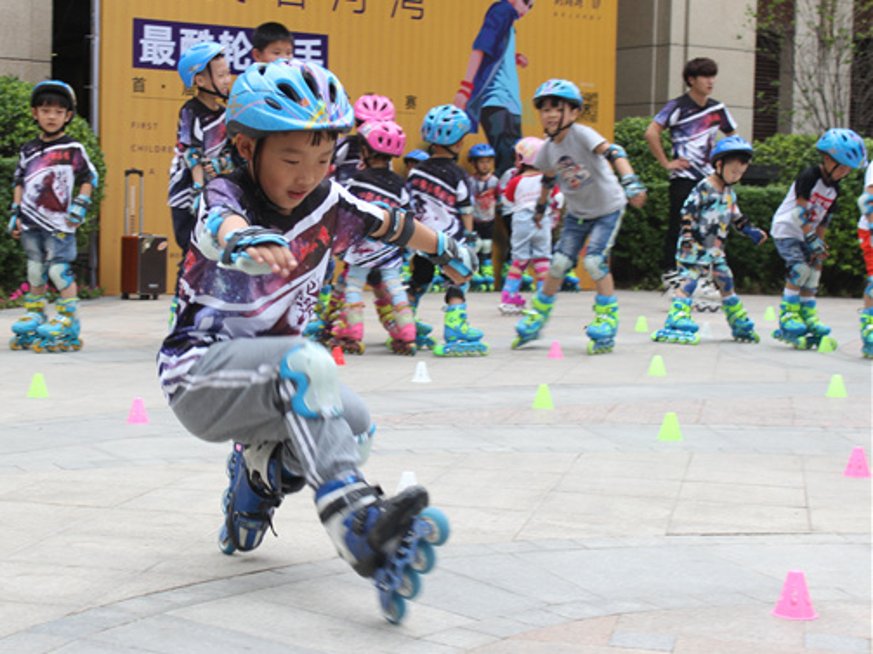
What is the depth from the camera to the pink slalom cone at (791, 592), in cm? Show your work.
Edges: (794, 570), (794, 620)
Physical size parallel to the image plane: about 15.5 cm
Size in the image = 620 - 570 = 50 px
Focal length: about 1280 px
Distance = focal length * physical size / size in the image = 1280 * 15.5 / 50 = 396.8 cm
